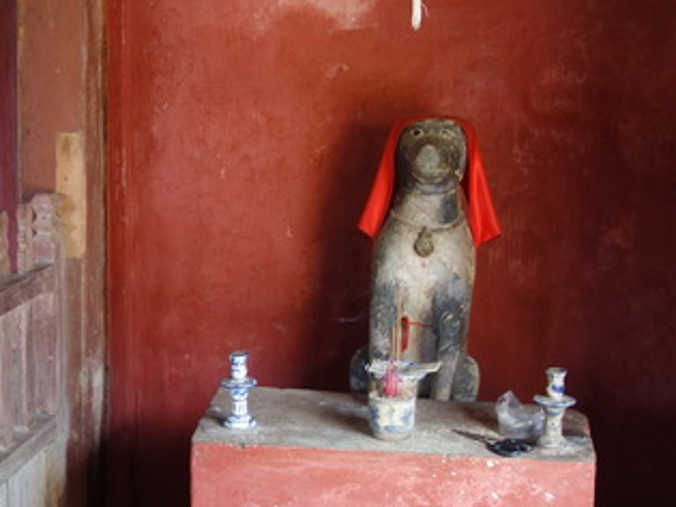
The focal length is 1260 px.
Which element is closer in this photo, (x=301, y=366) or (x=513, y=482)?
(x=513, y=482)

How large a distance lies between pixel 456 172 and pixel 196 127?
113 cm

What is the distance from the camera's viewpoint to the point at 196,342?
5.16 metres

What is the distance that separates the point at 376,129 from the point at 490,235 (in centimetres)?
64

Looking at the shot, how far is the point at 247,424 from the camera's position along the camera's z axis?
12.9ft

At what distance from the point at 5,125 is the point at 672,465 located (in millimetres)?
3002

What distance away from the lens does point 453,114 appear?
4.89m

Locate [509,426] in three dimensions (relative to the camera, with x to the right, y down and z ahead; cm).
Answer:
(52, 53, 395)

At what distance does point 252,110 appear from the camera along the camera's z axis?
4.99 metres

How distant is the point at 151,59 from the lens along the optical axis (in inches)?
197

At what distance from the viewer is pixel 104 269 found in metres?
5.02

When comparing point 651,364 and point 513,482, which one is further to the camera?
point 651,364

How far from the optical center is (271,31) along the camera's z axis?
16.2 feet

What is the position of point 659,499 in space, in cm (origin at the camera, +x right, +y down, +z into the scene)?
(120, 93, 494)

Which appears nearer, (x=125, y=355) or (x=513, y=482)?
(x=513, y=482)

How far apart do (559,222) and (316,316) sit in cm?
100

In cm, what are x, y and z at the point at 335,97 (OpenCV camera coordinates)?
(-1, -60, 493)

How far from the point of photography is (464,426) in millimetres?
4015

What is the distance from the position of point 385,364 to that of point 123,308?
1.62 meters

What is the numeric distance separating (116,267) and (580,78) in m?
1.96

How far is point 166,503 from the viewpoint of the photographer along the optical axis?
17.2ft
